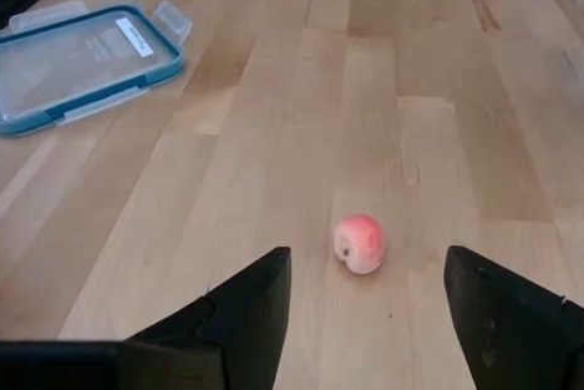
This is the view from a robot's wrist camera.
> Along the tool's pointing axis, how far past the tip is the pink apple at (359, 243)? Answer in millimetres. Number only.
102
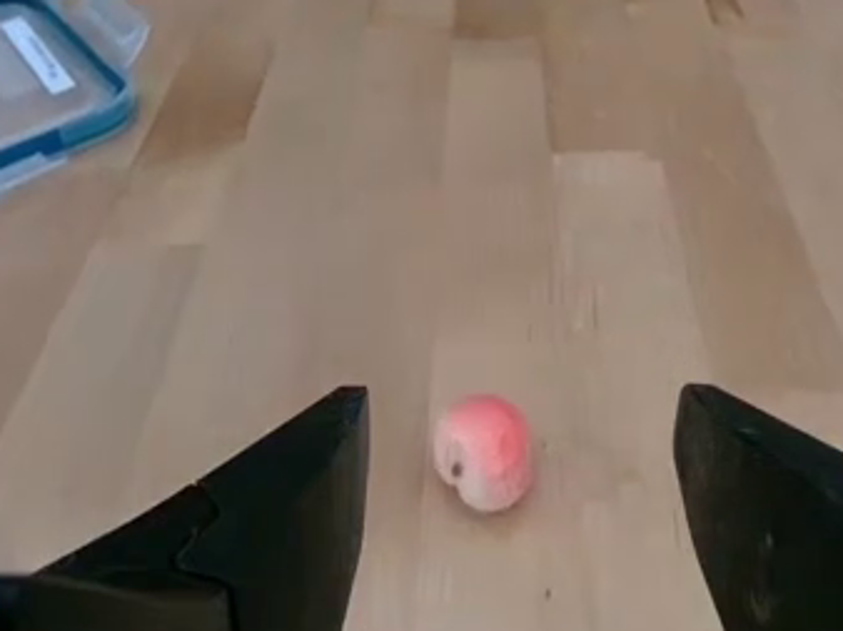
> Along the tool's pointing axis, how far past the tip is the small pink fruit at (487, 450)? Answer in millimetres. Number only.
100
